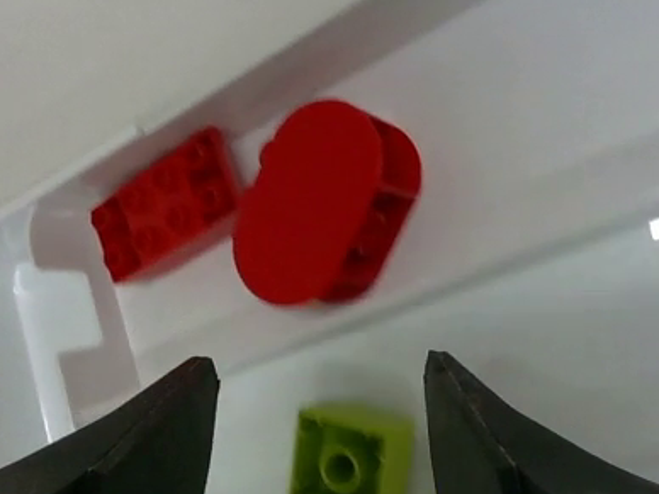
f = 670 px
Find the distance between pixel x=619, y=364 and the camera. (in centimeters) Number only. 18.2
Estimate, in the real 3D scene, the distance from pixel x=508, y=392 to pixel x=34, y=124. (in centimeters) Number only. 24.0
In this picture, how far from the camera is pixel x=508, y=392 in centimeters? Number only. 19.6
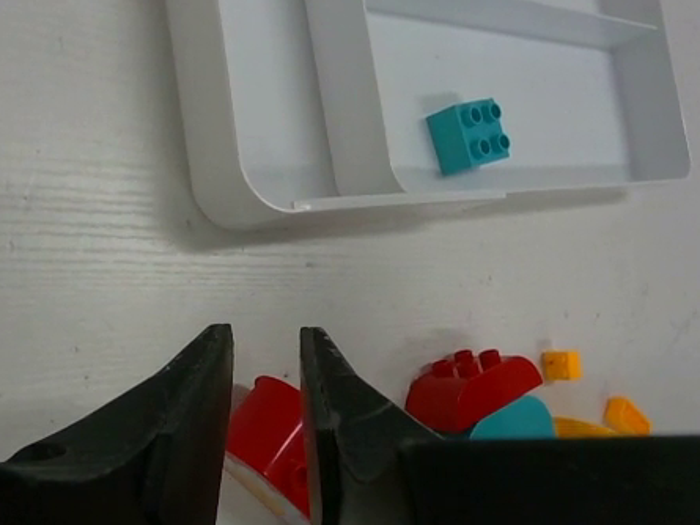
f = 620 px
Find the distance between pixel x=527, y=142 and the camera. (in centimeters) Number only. 36.8
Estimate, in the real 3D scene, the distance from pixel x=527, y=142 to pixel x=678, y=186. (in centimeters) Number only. 18.1
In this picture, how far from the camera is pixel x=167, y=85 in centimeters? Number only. 23.8
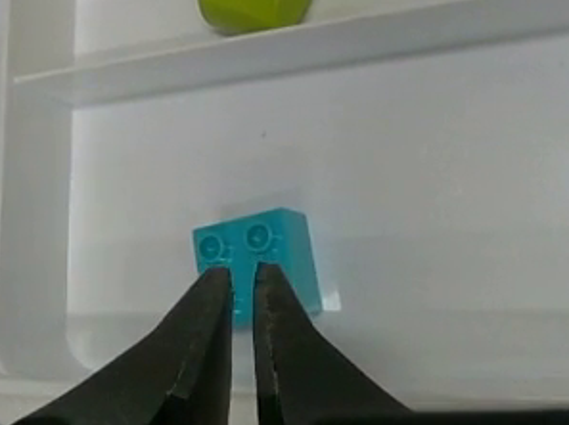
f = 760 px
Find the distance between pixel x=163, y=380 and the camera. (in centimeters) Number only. 9.2
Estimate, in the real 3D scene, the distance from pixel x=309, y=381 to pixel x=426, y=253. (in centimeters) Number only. 14.3
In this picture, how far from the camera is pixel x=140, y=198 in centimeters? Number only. 26.8
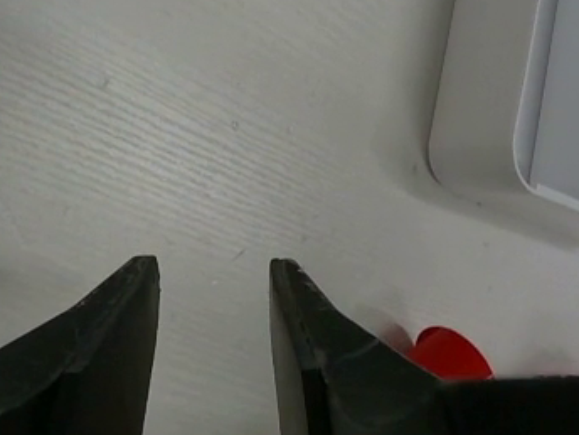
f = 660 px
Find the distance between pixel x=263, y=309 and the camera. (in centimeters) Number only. 23.9
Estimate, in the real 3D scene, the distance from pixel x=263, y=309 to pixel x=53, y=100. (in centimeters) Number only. 10.3
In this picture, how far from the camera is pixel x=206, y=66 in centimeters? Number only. 22.1
